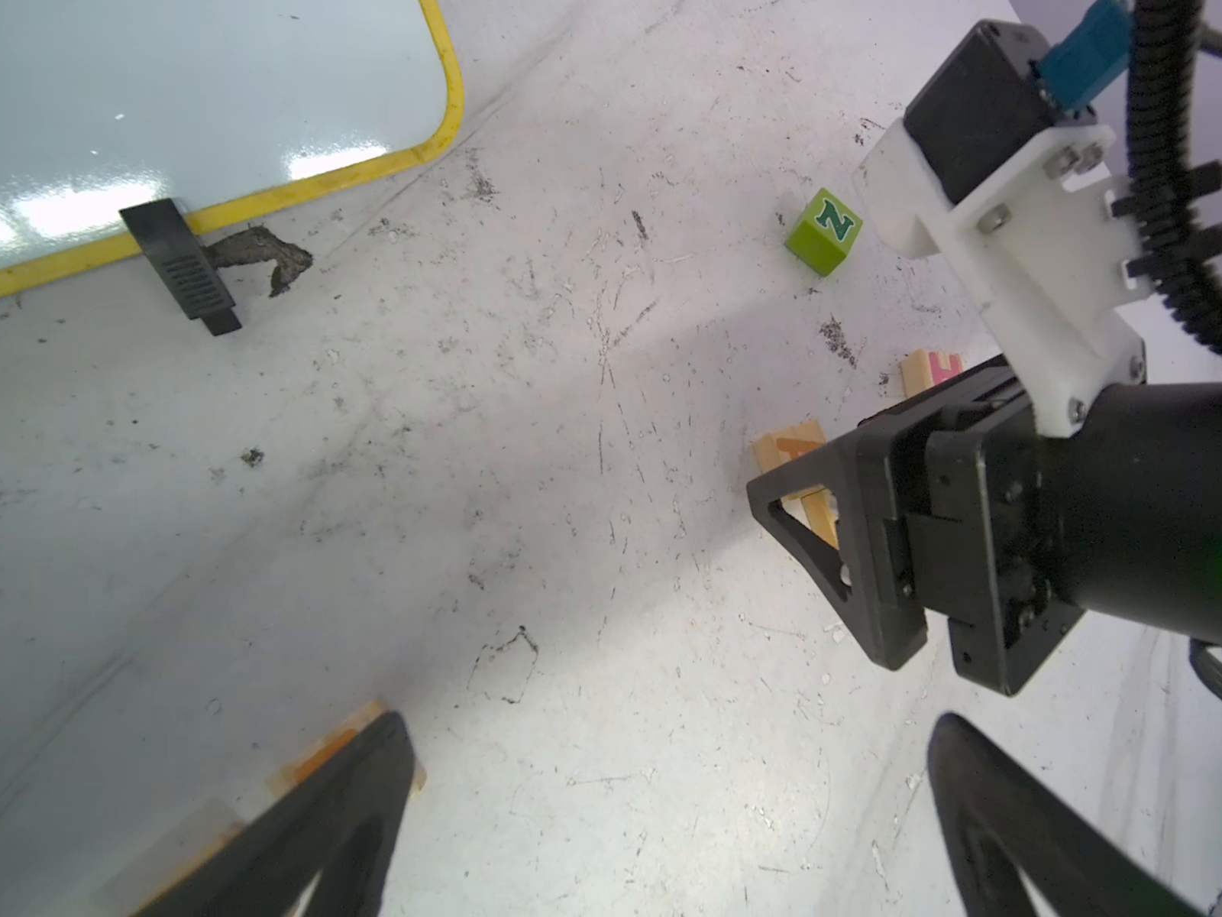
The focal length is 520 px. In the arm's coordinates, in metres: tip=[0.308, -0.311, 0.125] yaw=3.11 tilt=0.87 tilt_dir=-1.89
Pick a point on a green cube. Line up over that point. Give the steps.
Green cube: at (829, 227)
Spot straight below the gripper: (583, 700)
Error right in the image ~ 0.111 m
Error up in the image ~ 0.212 m
Image right, in the arm's axes = (cos(yaw), sin(yaw)) = (cos(3.11), sin(3.11)) = (-1.000, 0.032)
Image up, in the arm's axes = (-sin(yaw), cos(yaw)) = (-0.032, -1.000)
Move = error right * image right + error up * image up = 0.111 * (-1.000, 0.032) + 0.212 * (-0.032, -1.000) = (-0.118, -0.208) m
New position = tip + move = (0.308, -0.311) + (-0.118, -0.208) = (0.190, -0.519) m
Length of the move = sqrt((-0.118)**2 + (-0.208)**2) = 0.239 m
Lined up before moving (within 0.02 m)? 0.239 >= 0.02, so no
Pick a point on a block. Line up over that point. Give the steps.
Block: at (930, 367)
Spot straight below the gripper: (583, 700)
Error right in the image ~ 0.172 m
Error up in the image ~ 0.150 m
Image right, in the arm's axes = (cos(yaw), sin(yaw)) = (cos(3.11), sin(3.11)) = (-1.000, 0.032)
Image up, in the arm's axes = (-sin(yaw), cos(yaw)) = (-0.032, -1.000)
Move = error right * image right + error up * image up = 0.172 * (-1.000, 0.032) + 0.150 * (-0.032, -1.000) = (-0.177, -0.144) m
New position = tip + move = (0.308, -0.311) + (-0.177, -0.144) = (0.131, -0.455) m
Length of the move = sqrt((-0.177)**2 + (-0.144)**2) = 0.228 m
Lined up before moving (within 0.02 m)? 0.228 >= 0.02, so no
